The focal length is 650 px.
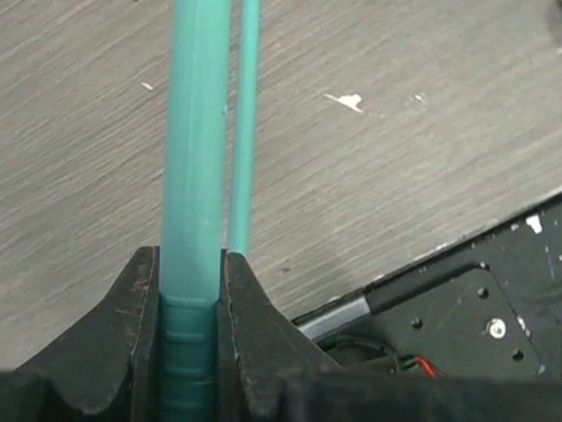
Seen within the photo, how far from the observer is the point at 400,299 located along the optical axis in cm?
39.8

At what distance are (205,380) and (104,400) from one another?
0.153 ft

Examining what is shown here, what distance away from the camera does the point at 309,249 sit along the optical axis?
40.1 cm

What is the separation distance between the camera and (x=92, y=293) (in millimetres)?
417

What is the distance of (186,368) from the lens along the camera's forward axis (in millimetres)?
108

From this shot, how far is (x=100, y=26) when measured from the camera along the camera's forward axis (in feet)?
1.278

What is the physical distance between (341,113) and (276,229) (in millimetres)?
79

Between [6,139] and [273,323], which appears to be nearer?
[273,323]

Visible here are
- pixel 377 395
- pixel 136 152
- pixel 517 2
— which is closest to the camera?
pixel 377 395

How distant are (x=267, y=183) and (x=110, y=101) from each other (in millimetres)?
110

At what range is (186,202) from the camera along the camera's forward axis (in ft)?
0.363

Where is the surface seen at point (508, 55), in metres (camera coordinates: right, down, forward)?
(0.123, -0.086, 0.375)

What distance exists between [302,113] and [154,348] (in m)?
0.298

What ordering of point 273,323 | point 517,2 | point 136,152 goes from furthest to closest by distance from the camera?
point 136,152 → point 517,2 → point 273,323

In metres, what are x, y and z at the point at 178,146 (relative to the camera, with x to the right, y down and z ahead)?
(-0.018, -0.011, 0.111)

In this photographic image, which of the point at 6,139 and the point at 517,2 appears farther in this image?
the point at 6,139

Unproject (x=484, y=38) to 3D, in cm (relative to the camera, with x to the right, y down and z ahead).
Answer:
(11.1, -9.6, 37.4)

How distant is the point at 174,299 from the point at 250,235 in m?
0.292

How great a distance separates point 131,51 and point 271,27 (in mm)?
87

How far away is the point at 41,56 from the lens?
39.6 centimetres

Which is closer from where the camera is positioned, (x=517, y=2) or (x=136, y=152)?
(x=517, y=2)

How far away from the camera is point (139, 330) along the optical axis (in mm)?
94

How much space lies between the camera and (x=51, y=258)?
1.363 feet
